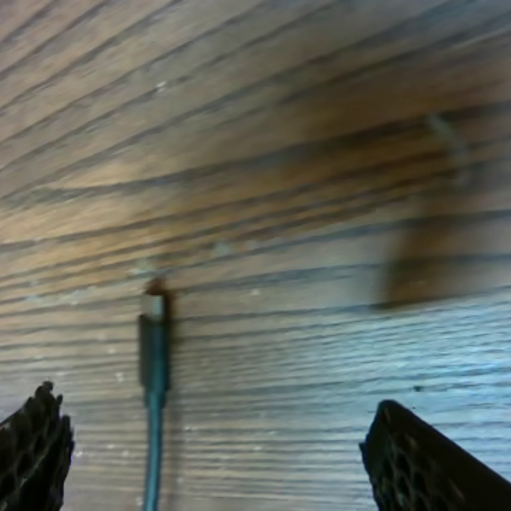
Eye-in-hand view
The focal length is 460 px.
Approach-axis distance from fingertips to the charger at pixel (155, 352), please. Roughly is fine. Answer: 4 cm.
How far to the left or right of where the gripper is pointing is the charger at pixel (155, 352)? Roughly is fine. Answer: Left by 2 cm.
